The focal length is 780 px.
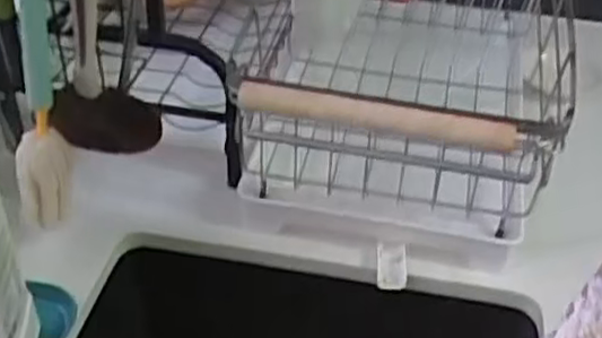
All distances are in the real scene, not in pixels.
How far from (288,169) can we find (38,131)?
206mm

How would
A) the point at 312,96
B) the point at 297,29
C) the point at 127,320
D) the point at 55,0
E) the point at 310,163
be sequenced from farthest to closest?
the point at 297,29 > the point at 127,320 > the point at 310,163 > the point at 55,0 > the point at 312,96

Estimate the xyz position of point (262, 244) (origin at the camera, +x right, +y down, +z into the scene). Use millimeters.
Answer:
(-34, 67, 690)

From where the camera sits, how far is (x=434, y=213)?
67.7 centimetres

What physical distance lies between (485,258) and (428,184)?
80 mm

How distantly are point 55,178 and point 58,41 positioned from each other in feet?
0.364

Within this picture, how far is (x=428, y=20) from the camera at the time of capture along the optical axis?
2.886ft

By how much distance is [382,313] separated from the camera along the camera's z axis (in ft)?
2.306

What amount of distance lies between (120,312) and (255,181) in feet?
0.687

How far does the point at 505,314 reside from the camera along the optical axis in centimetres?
68.2

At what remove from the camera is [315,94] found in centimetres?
53.4

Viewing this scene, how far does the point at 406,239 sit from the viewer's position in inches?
26.15

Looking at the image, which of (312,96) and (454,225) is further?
(454,225)

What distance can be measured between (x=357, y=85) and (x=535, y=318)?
319 millimetres

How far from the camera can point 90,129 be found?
2.018ft

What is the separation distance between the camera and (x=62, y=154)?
2.089ft

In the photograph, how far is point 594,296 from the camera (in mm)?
309

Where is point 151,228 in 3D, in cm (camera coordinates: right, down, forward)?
(-13.3, 5.4, 69.8)

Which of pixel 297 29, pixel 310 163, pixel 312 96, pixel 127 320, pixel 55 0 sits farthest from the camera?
pixel 297 29

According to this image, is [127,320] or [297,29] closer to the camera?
[127,320]

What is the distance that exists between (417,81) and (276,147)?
241 mm

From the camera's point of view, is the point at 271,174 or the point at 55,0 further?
the point at 271,174

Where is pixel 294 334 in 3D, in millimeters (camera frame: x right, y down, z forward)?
(-6, 156, 737)
